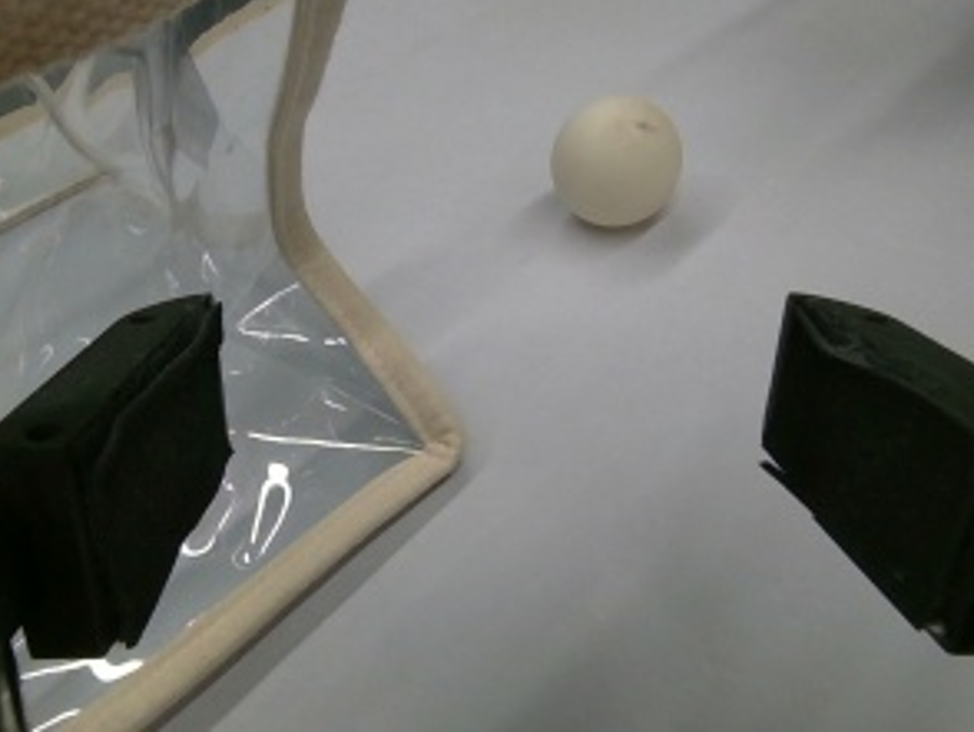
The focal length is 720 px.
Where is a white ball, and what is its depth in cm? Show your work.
Location: (614, 160)
Edge pixels: (551, 162), (680, 162)
Apparent size = 680 - 551 = 129 px
Real size ≈ 3.9 cm
Distance from the camera = focal length · real size / apparent size = 720 · 3.9 / 129 = 21.8 cm
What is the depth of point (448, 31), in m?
0.381
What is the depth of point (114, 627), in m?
0.073
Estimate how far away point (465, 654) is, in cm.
14.5
